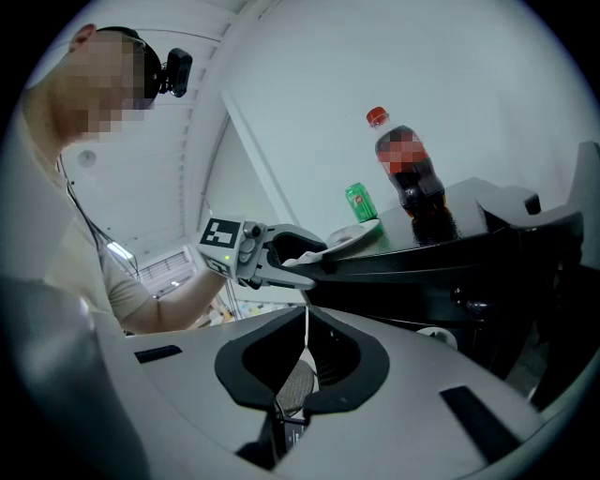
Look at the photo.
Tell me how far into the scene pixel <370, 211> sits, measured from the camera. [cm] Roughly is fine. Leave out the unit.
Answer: 38
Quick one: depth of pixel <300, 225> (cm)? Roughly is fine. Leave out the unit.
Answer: 77
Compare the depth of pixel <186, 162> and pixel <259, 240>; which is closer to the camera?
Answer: pixel <259, 240>
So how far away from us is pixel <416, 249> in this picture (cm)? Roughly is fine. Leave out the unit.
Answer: 10
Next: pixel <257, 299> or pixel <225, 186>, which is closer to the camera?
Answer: pixel <225, 186>
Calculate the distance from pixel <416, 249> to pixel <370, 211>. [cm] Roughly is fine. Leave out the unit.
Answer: 31
